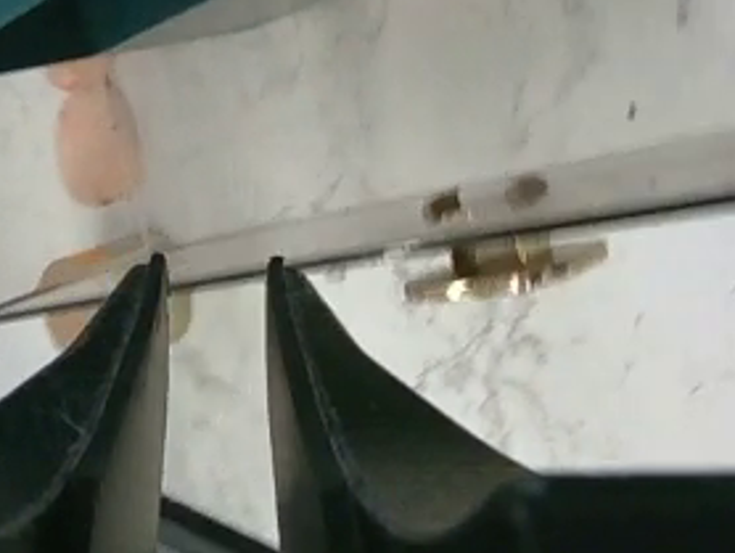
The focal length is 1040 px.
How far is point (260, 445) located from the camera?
1.558 feet

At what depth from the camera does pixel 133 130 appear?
46.6cm

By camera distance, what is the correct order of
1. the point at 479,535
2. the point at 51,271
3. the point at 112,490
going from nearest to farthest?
the point at 479,535
the point at 112,490
the point at 51,271

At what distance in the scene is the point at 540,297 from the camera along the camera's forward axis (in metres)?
0.35

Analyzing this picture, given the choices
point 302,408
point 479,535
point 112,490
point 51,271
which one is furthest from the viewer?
point 51,271

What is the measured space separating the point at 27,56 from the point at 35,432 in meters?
0.24

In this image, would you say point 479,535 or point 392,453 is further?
point 392,453

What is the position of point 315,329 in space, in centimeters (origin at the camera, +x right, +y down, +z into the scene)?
(-0.6, 0.6, 11.7)

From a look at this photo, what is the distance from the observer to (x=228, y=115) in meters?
0.42

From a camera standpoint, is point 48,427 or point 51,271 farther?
point 51,271

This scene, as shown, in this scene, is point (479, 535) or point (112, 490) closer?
point (479, 535)

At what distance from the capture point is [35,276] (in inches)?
22.13

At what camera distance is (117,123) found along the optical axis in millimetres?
464

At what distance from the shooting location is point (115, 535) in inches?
2.84

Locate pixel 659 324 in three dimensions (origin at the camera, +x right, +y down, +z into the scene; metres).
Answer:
(0.087, 0.013, 0.330)

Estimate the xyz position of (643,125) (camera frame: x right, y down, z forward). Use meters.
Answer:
(0.080, -0.045, 0.313)

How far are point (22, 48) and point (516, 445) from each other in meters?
0.22

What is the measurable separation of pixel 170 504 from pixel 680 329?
0.993 ft

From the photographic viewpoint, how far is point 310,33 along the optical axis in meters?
0.38

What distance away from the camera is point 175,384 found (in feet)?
1.65

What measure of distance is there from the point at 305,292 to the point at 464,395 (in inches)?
10.32

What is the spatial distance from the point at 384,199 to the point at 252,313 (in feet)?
0.32

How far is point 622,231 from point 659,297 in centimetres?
2.2
